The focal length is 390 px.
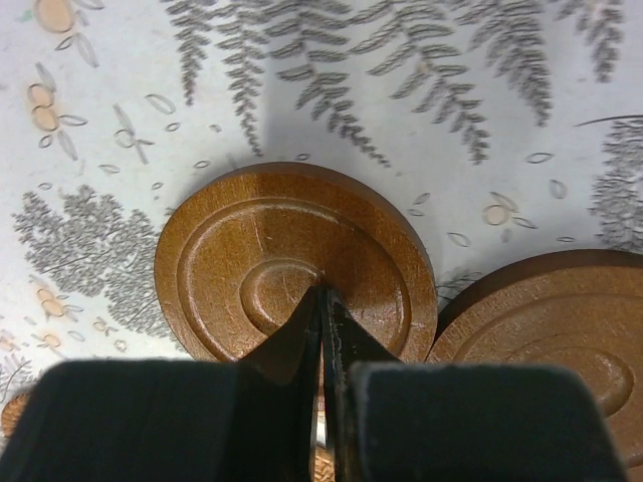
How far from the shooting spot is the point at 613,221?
0.123m

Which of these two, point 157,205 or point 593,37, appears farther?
point 157,205

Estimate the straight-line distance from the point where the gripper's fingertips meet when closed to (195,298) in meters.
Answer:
0.053

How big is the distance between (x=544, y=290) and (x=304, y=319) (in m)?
0.080

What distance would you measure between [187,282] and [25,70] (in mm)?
92

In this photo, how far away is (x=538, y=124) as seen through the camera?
0.372 ft

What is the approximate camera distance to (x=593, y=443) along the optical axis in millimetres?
30

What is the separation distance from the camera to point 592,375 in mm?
141

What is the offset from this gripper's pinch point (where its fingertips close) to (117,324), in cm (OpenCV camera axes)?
(-9.9, 1.9, 3.8)

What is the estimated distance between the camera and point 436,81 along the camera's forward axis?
113 millimetres

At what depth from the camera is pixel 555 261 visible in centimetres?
12.8

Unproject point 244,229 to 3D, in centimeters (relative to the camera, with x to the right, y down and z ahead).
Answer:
(-2.9, -0.6, 14.0)

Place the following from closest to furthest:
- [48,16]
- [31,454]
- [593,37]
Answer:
[31,454]
[593,37]
[48,16]

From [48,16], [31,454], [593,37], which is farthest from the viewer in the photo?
[48,16]

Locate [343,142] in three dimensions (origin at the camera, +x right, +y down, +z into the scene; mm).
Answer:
(6, -33, 126)

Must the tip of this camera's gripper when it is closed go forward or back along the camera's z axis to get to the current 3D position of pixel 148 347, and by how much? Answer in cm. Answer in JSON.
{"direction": "forward", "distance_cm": 4.1}

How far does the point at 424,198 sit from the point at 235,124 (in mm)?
67

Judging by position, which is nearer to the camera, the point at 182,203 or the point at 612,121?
the point at 612,121

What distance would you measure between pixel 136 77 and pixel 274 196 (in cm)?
6.0

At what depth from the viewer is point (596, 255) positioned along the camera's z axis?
12.5cm

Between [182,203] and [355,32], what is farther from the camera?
[182,203]

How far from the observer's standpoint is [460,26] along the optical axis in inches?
4.16

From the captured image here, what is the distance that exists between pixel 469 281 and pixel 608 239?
1.77 inches

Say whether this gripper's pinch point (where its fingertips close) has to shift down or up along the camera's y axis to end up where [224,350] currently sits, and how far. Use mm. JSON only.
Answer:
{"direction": "down", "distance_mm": 27}

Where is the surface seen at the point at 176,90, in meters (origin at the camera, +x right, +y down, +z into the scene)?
(-0.049, -0.051, 0.128)

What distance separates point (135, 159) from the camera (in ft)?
0.468

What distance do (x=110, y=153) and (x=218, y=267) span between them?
0.058 metres
